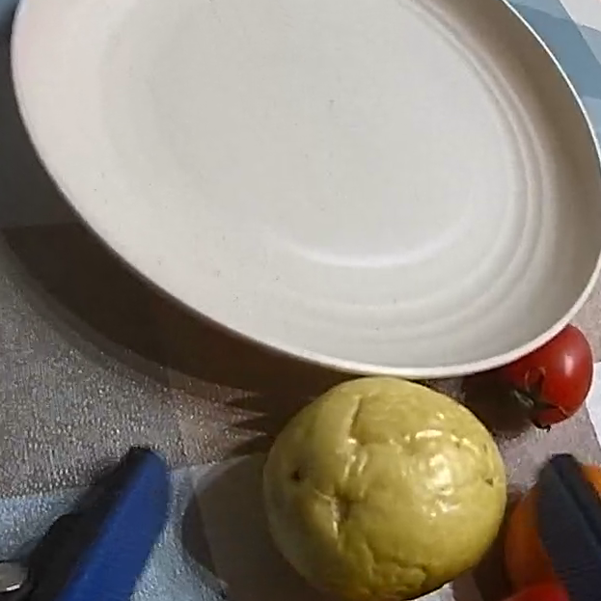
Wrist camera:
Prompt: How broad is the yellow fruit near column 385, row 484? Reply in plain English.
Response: It measures about 48 mm.

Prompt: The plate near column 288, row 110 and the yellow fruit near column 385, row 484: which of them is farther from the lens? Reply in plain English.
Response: It would be the plate.

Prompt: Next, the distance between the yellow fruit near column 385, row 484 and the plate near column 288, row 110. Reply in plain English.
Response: approx 132 mm

